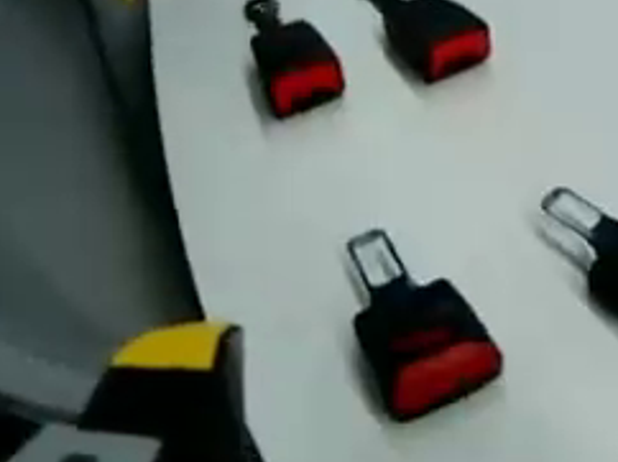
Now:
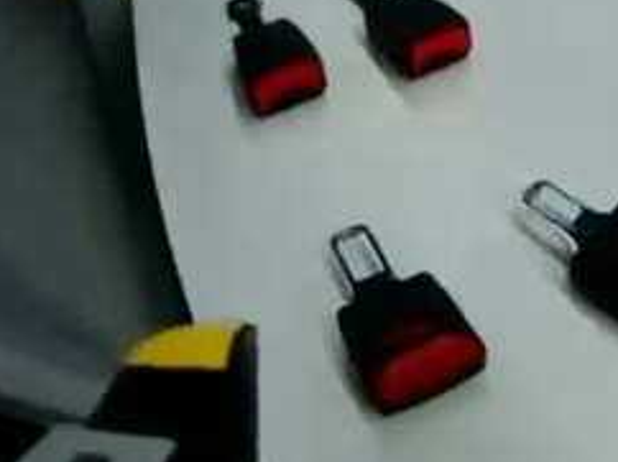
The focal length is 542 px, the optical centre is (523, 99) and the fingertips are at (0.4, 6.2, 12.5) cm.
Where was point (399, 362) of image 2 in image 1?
[415, 368]
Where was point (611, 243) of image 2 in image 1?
out of view
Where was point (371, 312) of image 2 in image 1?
[387, 318]
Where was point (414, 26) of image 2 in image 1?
[433, 30]
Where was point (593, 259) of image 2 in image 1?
[612, 266]
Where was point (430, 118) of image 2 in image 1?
[449, 122]
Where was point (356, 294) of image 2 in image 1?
[372, 300]
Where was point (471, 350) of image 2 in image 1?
[487, 358]
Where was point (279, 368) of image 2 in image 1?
[293, 375]
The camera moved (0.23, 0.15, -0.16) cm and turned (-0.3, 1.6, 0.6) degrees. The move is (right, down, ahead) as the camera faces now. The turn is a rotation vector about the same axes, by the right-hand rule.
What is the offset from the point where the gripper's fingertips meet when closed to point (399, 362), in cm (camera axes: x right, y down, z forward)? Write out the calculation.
Match in image 1: (415, 368)
Lens distortion: too large to triangulate
Estimated depth ≈ 18.1 cm
Right of the camera ≈ -4.6 cm
Down from the camera ≈ 9.8 cm
From the fingertips = (right, down, depth) - fingertips = (-4.6, 9.8, 18.1) - (0.4, 6.2, 12.5) = (-5.0, 3.6, 5.6) cm
Would closing now pinch that exact spot? no
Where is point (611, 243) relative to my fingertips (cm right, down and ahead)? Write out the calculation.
Match in image 1: out of view, so can't triangulate
Estimated depth ≈ 23.0 cm
Right of the camera ≈ 3.8 cm
Down from the camera ≈ 6.3 cm
From the fingertips = (right, down, depth) - fingertips = (3.8, 6.3, 23.0) - (0.4, 6.2, 12.5) = (3.4, 0.1, 10.5) cm
Would closing now pinch that exact spot? no
